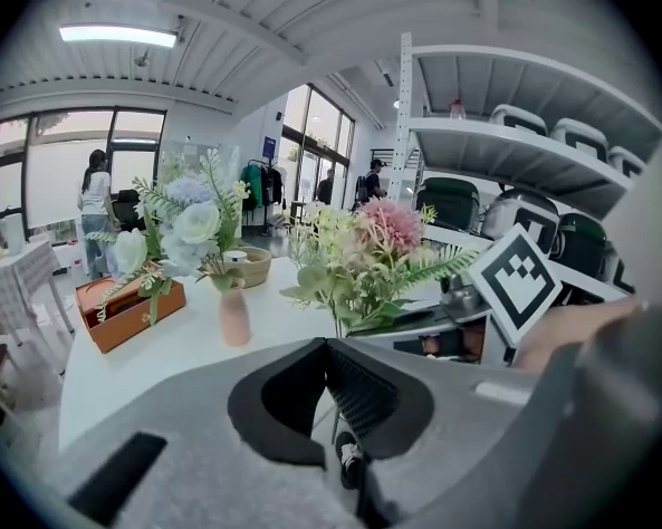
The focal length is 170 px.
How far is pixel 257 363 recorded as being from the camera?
69 mm

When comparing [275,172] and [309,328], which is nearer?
[309,328]

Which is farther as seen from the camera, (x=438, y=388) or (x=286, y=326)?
(x=286, y=326)

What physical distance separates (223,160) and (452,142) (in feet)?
10.623

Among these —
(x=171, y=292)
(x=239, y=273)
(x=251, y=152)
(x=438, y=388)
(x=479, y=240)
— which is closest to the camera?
(x=438, y=388)

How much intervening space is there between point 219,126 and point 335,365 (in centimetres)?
374.5

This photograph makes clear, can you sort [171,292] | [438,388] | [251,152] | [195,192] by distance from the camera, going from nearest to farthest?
[438,388]
[195,192]
[171,292]
[251,152]

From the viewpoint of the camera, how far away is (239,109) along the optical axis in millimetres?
2119

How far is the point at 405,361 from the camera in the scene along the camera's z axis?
7.2 centimetres

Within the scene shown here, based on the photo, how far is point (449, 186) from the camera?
2.050 feet

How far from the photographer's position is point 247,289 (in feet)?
1.598

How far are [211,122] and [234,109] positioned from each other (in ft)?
1.674

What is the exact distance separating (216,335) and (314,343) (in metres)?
0.323

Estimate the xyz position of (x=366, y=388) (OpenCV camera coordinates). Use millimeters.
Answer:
(17, 58, 69)

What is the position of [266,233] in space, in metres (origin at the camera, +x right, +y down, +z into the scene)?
(-1.402, -0.663, 3.469)

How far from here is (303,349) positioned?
0.284 ft

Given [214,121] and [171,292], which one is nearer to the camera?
[171,292]

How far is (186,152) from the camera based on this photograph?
5.632ft

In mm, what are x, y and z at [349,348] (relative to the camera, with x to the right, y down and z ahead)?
(11, 47, 89)

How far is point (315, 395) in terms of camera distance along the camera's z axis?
9.2 centimetres

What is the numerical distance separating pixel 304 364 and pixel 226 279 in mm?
174

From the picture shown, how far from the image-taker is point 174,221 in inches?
5.14

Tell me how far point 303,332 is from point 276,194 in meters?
3.593
